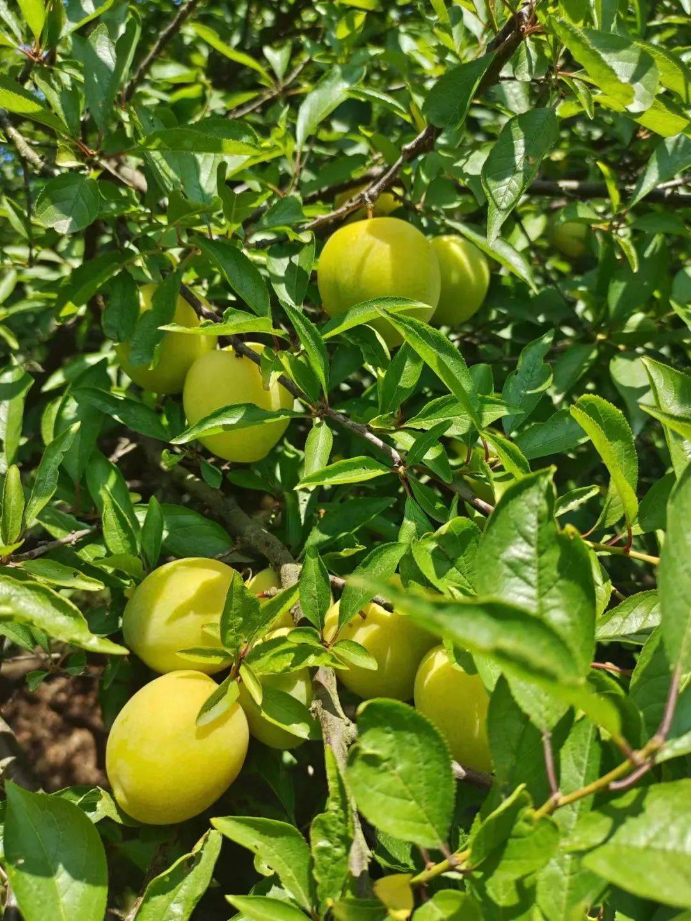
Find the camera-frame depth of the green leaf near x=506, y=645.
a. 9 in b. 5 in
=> a.
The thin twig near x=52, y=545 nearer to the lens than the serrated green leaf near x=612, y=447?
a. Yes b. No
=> b.
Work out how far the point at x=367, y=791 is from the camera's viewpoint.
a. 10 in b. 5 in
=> a.
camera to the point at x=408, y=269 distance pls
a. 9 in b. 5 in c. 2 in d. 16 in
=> d.
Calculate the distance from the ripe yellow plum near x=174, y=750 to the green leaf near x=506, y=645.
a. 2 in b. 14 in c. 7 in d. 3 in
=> c.
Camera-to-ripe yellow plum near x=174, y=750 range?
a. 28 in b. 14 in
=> b.
